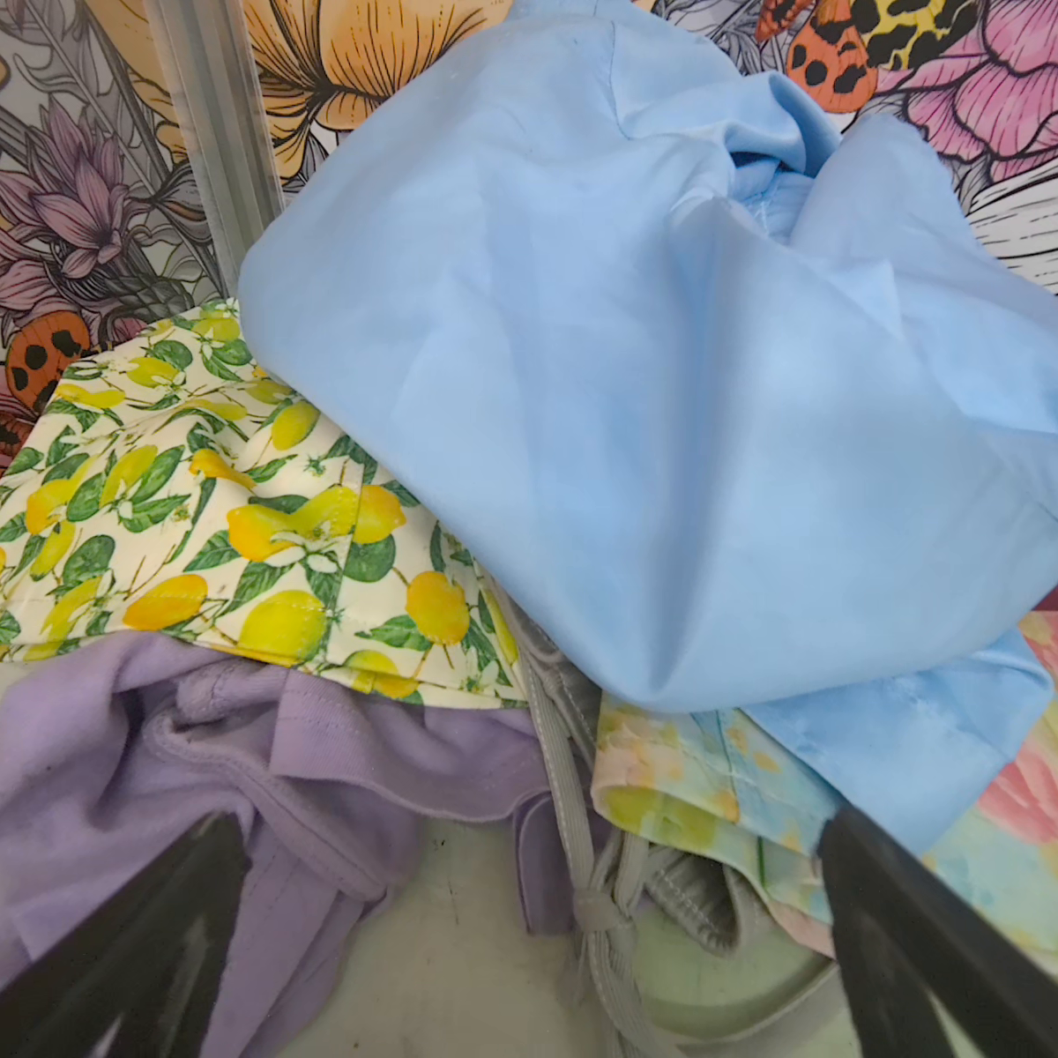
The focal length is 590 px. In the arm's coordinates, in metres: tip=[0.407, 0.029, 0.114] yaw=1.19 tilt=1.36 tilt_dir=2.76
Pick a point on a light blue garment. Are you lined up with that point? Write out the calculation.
Light blue garment: pixel (664, 328)
Spot straight below the gripper: (521, 1034)
Gap right in the picture ≈ 0.045 m
Gap up in the picture ≈ 0.148 m
Picture right, in the arm's axes = (cos(yaw), sin(yaw)) = (cos(1.19), sin(1.19)) = (0.372, 0.928)
Picture up, in the arm's axes = (-sin(yaw), cos(yaw)) = (-0.928, 0.372)
Move = gap right × picture right + gap up × picture up = 0.045 × (0.372, 0.928) + 0.148 × (-0.928, 0.372) = (-0.121, 0.097) m
Target = tip + move = (0.407, 0.029) + (-0.121, 0.097) = (0.286, 0.126) m
Distance to move = √((-0.121)² + 0.097²) = 0.155 m
Lined up (within 0.02 m)? 0.155 ≥ 0.02, so no
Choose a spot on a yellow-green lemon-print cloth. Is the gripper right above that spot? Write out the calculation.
Yellow-green lemon-print cloth: pixel (194, 512)
Spot straight below the gripper: (521, 1034)
Gap right in the picture ≈ -0.106 m
Gap up in the picture ≈ 0.107 m
Picture right, in the arm's axes = (cos(yaw), sin(yaw)) = (cos(1.19), sin(1.19)) = (0.372, 0.928)
Picture up, in the arm's axes = (-sin(yaw), cos(yaw)) = (-0.928, 0.372)
Move = gap right × picture right + gap up × picture up = -0.106 × (0.372, 0.928) + 0.107 × (-0.928, 0.372) = (-0.139, -0.059) m
Target = tip + move = (0.407, 0.029) + (-0.139, -0.059) = (0.268, -0.030) m
Distance to move = √((-0.139)² + (-0.059)²) = 0.151 m
Lined up (within 0.02 m)? 0.151 ≥ 0.02, so no
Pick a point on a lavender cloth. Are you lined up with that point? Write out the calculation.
Lavender cloth: pixel (152, 733)
Spot straight below the gripper: (521, 1034)
Gap right in the picture ≈ -0.103 m
Gap up in the picture ≈ 0.052 m
Picture right, in the arm's axes = (cos(yaw), sin(yaw)) = (cos(1.19), sin(1.19)) = (0.372, 0.928)
Picture up, in the arm's axes = (-sin(yaw), cos(yaw)) = (-0.928, 0.372)
Move = gap right × picture right + gap up × picture up = -0.103 × (0.372, 0.928) + 0.052 × (-0.928, 0.372) = (-0.087, -0.076) m
Target = tip + move = (0.407, 0.029) + (-0.087, -0.076) = (0.320, -0.047) m
Distance to move = √((-0.087)² + (-0.076)²) = 0.116 m
Lined up (within 0.02 m)? 0.116 ≥ 0.02, so no
